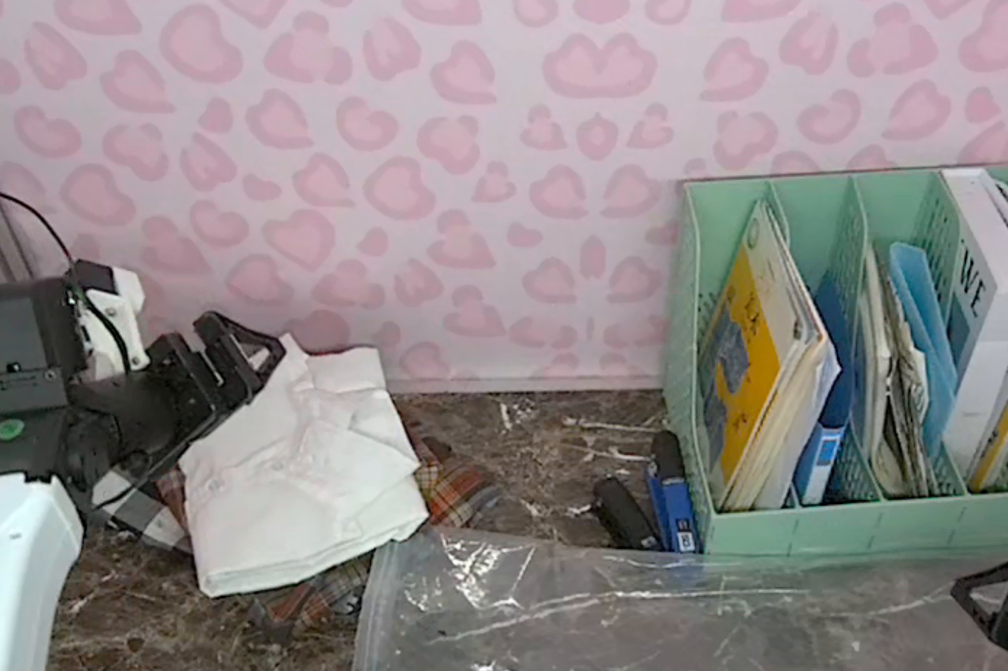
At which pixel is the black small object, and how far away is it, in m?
(617, 512), 1.095 m
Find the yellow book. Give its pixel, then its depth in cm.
(769, 361), 96.6 cm
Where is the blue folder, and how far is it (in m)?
(840, 313), 1.057 m
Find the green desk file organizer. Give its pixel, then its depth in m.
(841, 352), 0.903 m
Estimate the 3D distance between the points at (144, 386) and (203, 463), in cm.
36.6
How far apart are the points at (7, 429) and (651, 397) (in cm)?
77.2
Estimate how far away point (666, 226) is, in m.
1.107
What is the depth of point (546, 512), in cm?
112.6
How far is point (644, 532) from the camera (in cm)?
106.3
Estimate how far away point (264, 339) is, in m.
0.797
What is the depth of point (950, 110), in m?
1.026
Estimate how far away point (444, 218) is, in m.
1.107
